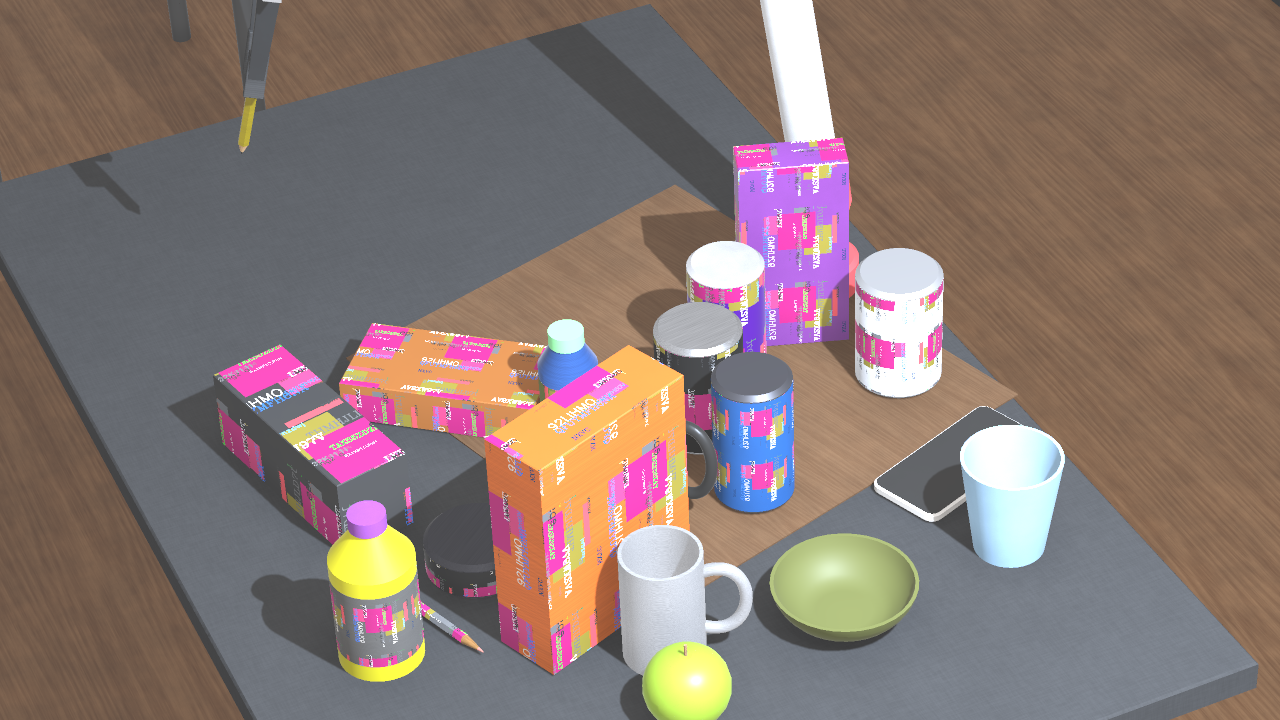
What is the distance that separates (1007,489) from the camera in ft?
8.541

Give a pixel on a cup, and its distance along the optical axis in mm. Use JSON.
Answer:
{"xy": [1011, 492], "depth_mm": 2604}

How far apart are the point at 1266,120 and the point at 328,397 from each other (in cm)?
230.2

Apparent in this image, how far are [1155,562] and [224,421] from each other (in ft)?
2.562

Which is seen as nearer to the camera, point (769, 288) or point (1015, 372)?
point (769, 288)

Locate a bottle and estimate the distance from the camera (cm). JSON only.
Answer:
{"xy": [375, 597], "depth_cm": 253.6}

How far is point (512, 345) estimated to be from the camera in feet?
9.382

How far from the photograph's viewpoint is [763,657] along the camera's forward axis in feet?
8.509

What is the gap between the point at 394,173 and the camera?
3148 mm

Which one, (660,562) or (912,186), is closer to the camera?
(660,562)

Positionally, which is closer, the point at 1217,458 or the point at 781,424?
the point at 781,424

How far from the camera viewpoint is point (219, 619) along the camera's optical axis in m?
2.653

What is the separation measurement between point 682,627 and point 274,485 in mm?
414

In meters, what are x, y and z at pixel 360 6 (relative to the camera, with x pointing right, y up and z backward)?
(-0.423, 0.535, -5.061)

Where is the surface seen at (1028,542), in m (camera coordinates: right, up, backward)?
(0.308, -0.145, -2.649)

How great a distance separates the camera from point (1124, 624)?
2.608 meters

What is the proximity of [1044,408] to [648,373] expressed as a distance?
5.726 ft

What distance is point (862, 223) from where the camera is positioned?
455.7 centimetres

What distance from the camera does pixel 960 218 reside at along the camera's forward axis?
455.7 centimetres
